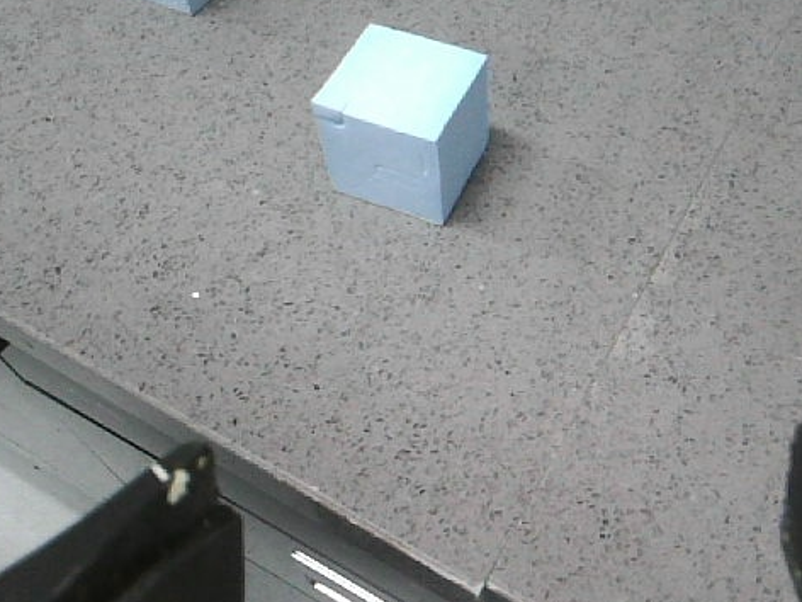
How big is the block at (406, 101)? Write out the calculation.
Actual size ≈ 8.0 cm
Endpoints: (373, 201), (427, 39)
Size in pixels = √((427 - 373)² + (201 - 39)²) = 171 px
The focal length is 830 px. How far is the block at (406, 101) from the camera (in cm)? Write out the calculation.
Distance from the camera = focal length · actual size / size in pixels = 830 · 8.0 / 171 = 38.8 cm
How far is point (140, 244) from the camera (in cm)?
39.8
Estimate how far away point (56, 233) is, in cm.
40.1
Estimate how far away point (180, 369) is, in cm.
35.9
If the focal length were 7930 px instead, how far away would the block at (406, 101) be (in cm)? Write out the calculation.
Distance from the camera = focal length · actual size / size in pixels = 7930 · 8.0 / 171 = 371.0 cm
